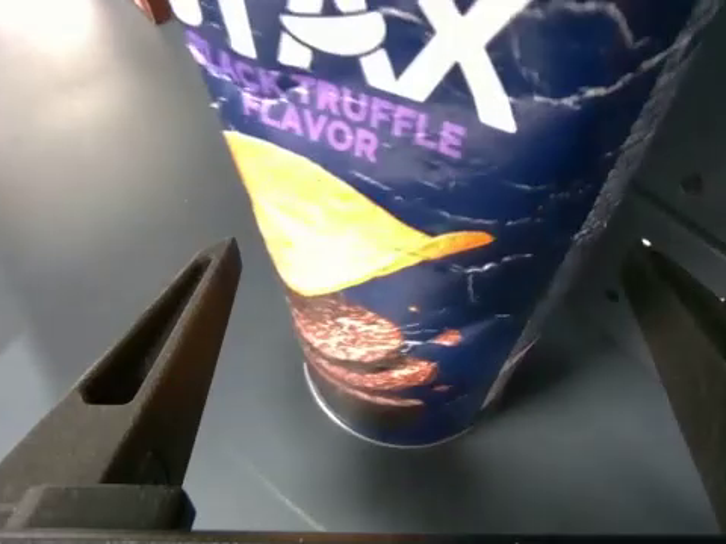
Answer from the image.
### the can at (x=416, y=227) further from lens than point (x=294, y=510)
No

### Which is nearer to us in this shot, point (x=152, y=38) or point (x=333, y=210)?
point (x=333, y=210)

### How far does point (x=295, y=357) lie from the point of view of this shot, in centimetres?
17.8

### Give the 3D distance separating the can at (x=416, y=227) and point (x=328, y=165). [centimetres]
1.4

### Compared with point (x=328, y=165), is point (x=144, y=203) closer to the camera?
No

